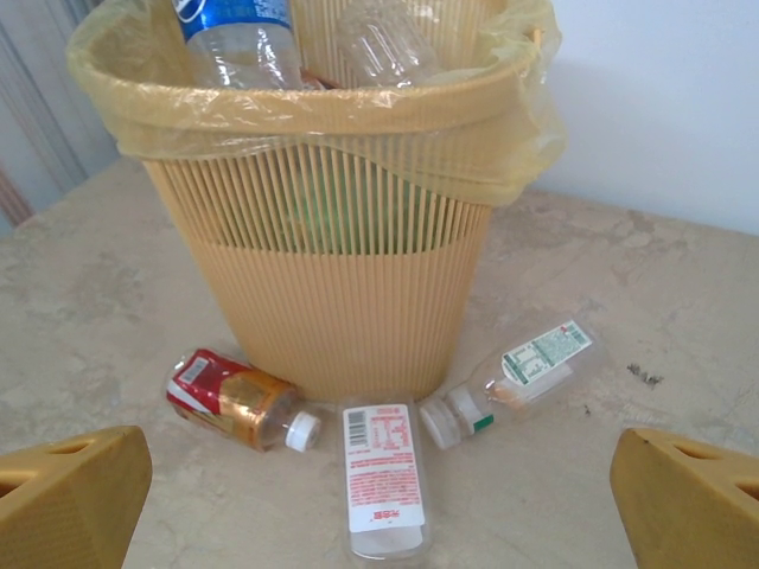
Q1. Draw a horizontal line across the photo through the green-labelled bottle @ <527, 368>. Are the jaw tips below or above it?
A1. Below.

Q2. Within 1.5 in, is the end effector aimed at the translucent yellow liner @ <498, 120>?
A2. Nope.

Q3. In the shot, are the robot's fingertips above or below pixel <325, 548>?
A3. Above.

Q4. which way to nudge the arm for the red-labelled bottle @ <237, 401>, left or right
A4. Left.

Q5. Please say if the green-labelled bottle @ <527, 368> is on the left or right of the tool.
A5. Right.

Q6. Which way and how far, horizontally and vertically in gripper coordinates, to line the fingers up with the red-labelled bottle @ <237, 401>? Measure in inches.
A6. Left: 4.5 in / down: 7.1 in.

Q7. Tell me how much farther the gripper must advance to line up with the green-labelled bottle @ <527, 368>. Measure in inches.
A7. About 9.5 in.

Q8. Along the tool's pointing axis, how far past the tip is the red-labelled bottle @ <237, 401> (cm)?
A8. About 21.9 cm.

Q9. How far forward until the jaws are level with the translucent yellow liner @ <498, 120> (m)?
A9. About 0.159 m.

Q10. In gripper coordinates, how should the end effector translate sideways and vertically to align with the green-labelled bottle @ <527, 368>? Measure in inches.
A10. Right: 4.7 in / down: 6.4 in.

